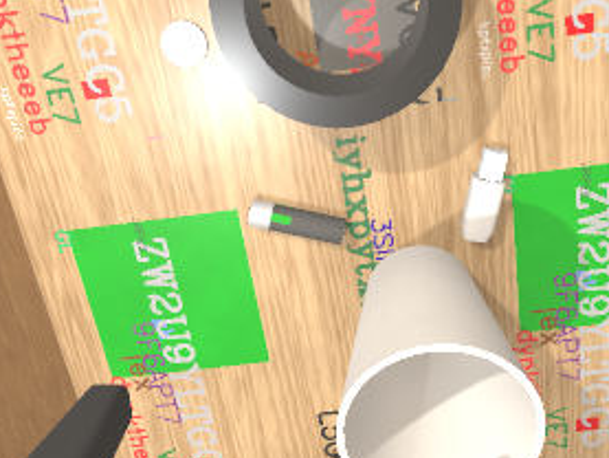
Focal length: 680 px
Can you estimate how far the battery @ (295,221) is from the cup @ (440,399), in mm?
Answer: Straight line: 117mm.
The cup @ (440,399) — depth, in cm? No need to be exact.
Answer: 35cm from the camera.
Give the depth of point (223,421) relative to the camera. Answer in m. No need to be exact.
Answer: Point (223,421) sits about 0.43m away.
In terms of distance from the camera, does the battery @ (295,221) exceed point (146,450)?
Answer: nope
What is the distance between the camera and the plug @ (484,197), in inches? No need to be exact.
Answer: Approximately 13in.
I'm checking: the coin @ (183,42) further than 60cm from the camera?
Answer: nope
